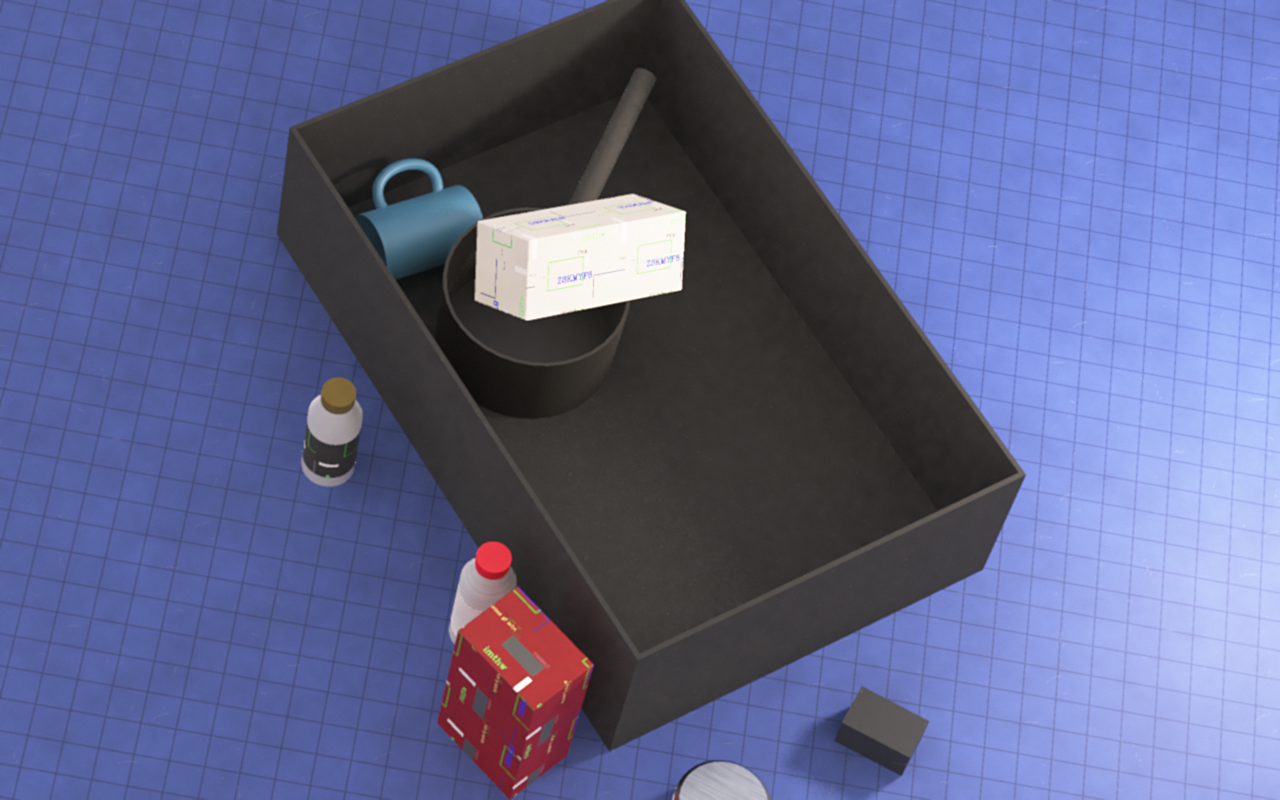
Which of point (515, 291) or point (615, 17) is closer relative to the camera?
point (515, 291)

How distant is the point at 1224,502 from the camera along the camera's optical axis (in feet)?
11.727

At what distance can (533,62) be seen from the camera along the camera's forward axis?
140.53 inches

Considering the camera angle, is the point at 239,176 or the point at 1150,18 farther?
the point at 1150,18

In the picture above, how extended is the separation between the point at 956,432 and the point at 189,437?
684 millimetres

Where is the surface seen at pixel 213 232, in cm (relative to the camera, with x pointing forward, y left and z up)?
(356.7, 39.4, 15.5)

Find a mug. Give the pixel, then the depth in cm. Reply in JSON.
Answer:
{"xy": [417, 222], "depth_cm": 351.4}

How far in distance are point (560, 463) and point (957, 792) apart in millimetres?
465

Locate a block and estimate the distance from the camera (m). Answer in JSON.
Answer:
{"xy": [881, 731], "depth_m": 3.353}

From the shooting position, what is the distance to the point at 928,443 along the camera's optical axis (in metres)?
3.484

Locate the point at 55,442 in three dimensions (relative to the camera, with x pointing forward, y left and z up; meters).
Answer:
(3.426, 0.519, -0.038)

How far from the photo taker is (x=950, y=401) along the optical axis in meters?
3.415

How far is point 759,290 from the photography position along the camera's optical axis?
3619mm

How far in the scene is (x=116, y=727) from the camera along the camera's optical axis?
10.787 feet

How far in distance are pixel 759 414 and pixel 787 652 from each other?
0.262 metres

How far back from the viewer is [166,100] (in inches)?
143.21

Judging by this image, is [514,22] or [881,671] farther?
[514,22]

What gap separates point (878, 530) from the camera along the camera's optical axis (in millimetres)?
3500

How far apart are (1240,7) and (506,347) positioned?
880mm
